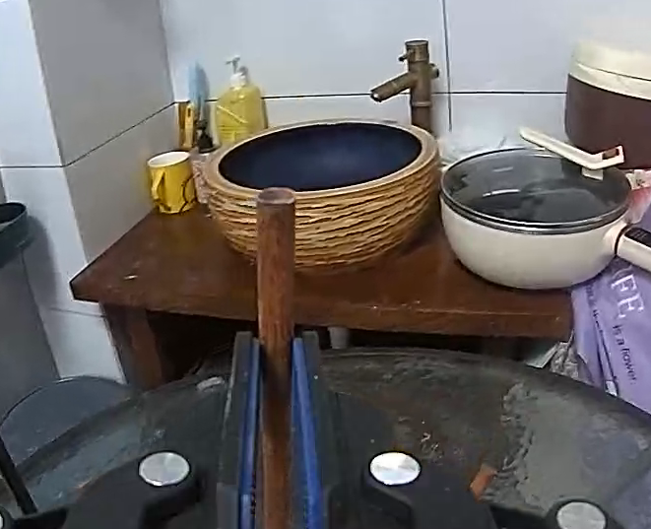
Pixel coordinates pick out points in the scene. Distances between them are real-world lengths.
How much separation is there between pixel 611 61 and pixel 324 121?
0.547m

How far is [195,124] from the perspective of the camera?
1223mm

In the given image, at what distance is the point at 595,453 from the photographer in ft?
1.821

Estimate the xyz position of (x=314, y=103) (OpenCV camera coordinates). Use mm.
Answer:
(-20, -329, 1215)

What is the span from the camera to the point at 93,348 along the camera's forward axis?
3.733 feet

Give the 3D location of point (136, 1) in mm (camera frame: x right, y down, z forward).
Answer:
(-378, -527, 1095)

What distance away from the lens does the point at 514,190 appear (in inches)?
32.38

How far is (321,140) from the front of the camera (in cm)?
113.0

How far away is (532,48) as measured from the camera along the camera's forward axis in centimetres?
105.2

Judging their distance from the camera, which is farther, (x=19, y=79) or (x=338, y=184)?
(x=338, y=184)

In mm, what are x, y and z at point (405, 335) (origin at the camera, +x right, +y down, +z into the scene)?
(117, 105, 882)

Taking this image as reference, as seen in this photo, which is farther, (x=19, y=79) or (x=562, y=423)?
(x=19, y=79)

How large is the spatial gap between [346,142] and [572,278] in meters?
0.516

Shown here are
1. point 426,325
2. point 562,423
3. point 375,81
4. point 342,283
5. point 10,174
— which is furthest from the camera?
point 375,81

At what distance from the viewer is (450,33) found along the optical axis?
42.44 inches

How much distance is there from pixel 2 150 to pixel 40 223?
153 mm

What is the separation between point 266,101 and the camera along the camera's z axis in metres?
1.236

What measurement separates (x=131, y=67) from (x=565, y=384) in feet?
3.148

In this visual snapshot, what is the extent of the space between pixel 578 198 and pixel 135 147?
83.2 centimetres

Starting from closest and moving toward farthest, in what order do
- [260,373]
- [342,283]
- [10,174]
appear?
1. [260,373]
2. [342,283]
3. [10,174]

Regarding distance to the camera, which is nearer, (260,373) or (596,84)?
(260,373)

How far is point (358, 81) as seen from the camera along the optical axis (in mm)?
1168

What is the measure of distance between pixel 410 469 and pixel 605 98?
918mm
